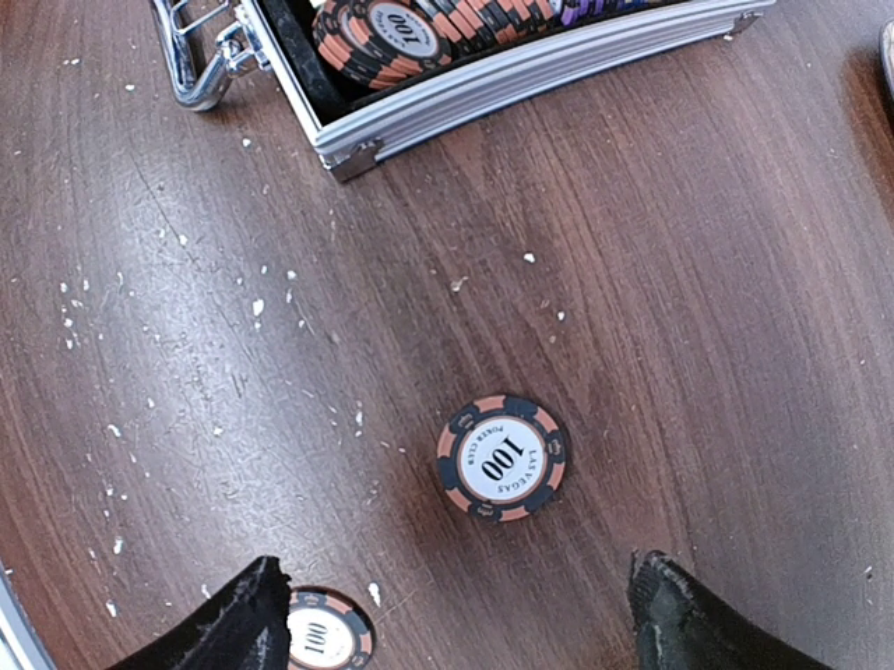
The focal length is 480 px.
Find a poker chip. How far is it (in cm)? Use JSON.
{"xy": [500, 447], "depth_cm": 14.2}
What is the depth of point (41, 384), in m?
0.142
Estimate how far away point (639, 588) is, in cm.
8.9
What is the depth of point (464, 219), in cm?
15.3
